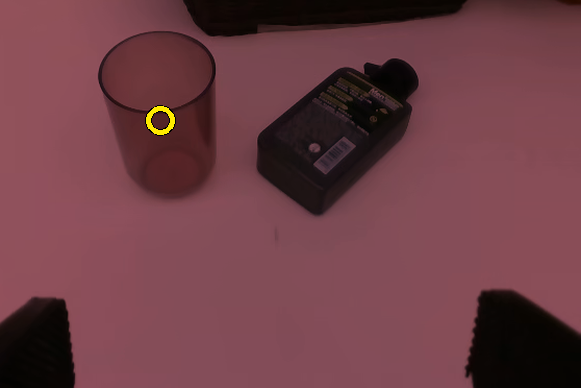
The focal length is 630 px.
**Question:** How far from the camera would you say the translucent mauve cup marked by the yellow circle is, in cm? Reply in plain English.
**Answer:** It's 36.2 cm away.

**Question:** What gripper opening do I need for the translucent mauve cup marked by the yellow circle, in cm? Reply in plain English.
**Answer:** I'd estimate 6.5 cm.

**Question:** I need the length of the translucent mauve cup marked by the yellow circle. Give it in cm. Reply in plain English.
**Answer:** 10.8 cm, roughly.

